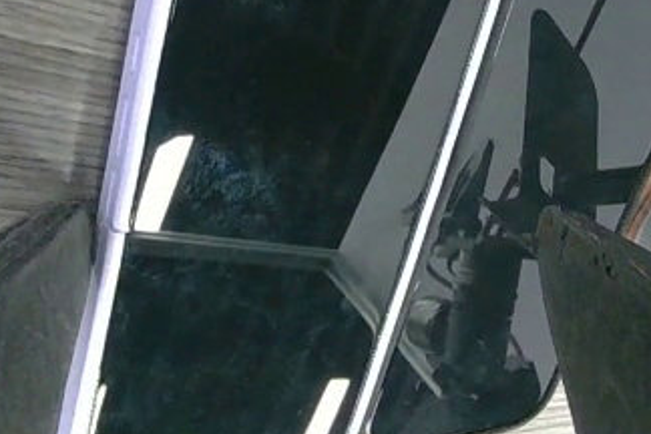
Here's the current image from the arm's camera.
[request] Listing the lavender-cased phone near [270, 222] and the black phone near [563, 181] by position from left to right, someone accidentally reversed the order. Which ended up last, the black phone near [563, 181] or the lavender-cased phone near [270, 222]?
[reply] the lavender-cased phone
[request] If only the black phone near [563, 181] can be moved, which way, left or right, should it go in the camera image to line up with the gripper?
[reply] left
